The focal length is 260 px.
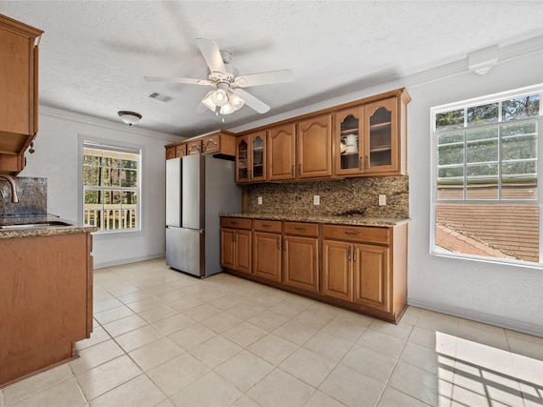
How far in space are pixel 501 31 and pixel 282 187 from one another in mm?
2693

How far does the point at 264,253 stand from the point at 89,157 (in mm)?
3361

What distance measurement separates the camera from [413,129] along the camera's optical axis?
2.78 metres

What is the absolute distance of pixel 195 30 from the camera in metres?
1.98

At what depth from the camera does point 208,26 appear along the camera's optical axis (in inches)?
76.4

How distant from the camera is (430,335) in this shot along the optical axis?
7.12 feet

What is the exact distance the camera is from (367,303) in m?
2.47

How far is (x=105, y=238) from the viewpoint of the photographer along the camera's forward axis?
13.7 ft

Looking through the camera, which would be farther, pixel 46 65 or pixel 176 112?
pixel 176 112

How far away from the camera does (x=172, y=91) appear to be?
3.09 meters

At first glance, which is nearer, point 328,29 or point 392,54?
point 328,29

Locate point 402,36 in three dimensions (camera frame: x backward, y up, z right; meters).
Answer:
(-2.14, 1.38, 1.07)

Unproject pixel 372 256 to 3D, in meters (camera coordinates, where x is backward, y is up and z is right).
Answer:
(-2.43, -0.50, 0.95)

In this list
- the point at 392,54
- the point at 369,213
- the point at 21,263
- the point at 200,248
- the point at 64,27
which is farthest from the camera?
the point at 200,248

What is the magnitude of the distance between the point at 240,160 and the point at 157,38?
82.2 inches

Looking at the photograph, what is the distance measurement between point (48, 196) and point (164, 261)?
2018mm

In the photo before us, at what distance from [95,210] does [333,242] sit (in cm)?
392

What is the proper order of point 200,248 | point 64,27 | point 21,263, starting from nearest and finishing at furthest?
1. point 21,263
2. point 64,27
3. point 200,248

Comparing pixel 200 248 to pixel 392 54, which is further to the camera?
pixel 200 248

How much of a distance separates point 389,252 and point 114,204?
4.39 m

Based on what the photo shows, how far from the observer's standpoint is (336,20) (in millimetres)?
1937

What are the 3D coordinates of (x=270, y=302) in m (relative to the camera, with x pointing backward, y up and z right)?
(-2.83, -1.10, -0.02)

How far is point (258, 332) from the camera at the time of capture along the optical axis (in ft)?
7.20
